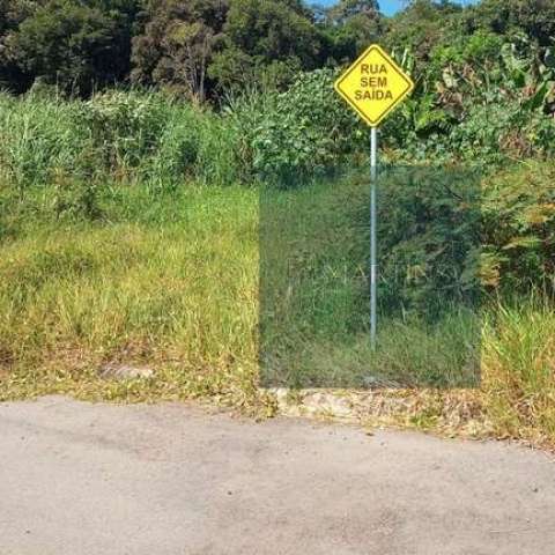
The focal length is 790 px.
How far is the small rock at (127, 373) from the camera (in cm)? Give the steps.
Edges: (101, 371), (154, 371)
Actual span ≈ 35.4 cm
Span in the image = 154 - 101 = 53 px
Depth = focal length × actual span / span in the image = 790 × 35.4 / 53 = 527.7 cm
